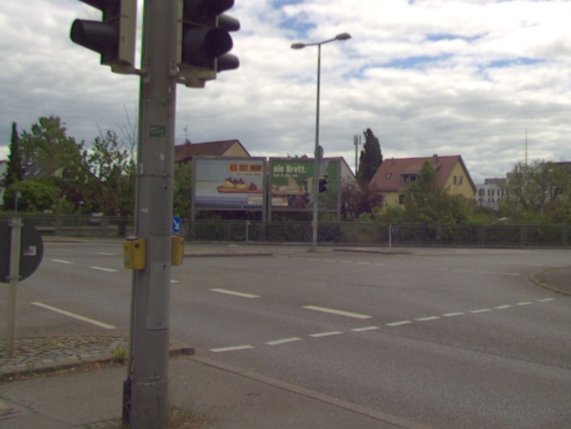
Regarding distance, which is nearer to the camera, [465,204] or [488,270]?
[488,270]

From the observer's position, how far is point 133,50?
425 centimetres

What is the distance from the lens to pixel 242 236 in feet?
113

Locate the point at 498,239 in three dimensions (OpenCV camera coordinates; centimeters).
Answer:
(1170, 137, 3481)

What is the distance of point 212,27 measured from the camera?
4.23 meters

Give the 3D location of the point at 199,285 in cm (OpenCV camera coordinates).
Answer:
(-156, 127, 1243)

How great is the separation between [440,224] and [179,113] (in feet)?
104

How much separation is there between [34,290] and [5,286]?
0.79 m

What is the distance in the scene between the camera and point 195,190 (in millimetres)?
35041

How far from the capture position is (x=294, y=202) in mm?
35187

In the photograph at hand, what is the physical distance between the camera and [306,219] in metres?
34.7

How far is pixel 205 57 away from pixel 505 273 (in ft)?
41.6

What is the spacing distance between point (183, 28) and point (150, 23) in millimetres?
243

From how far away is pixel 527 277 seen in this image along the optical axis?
1434cm

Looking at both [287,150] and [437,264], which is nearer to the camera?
[437,264]

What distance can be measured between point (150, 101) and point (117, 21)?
523 millimetres

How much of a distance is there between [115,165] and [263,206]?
28.9 ft

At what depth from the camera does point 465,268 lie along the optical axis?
1685cm

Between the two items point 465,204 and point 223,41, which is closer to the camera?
point 223,41

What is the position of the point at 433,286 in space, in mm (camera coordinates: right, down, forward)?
(2888, 1369, 12495)

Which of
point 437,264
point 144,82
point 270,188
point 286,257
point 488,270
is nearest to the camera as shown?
point 144,82

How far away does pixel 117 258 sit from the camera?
64.1ft

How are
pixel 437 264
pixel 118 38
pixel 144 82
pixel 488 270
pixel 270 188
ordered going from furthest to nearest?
pixel 270 188, pixel 437 264, pixel 488 270, pixel 144 82, pixel 118 38
